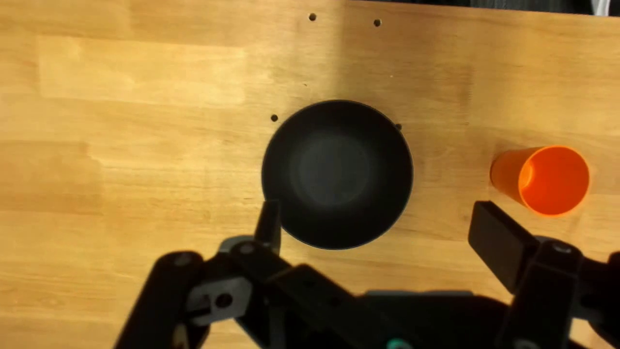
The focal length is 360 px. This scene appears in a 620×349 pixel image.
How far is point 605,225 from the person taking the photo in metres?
0.474

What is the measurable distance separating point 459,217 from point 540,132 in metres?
0.150

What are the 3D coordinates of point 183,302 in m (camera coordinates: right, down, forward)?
(-0.032, 0.032, 0.090)

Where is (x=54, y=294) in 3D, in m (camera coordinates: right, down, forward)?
(-0.362, 0.167, 0.501)

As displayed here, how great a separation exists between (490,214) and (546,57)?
0.412 meters

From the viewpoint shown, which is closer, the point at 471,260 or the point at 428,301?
the point at 428,301

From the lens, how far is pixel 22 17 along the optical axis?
1.487ft

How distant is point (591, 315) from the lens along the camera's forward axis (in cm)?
11.5

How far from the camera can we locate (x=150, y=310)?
86mm

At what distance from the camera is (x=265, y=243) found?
0.404ft

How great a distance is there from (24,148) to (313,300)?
0.551 metres

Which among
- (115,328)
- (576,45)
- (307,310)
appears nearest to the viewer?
(307,310)

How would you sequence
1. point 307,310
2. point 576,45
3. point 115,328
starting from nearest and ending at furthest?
point 307,310 < point 576,45 < point 115,328

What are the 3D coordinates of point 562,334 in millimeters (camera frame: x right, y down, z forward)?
(51, 32, 72)

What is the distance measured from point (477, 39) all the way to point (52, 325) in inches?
27.41

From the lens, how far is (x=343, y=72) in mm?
455

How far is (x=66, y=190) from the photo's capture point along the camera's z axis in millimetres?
482

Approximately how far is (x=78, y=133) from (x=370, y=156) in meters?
0.386

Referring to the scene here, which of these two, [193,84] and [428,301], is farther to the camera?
[193,84]

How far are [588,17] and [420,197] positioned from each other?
0.301 m

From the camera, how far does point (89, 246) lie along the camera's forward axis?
1.612ft

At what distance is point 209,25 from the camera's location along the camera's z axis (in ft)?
1.478

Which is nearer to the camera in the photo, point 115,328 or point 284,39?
point 284,39
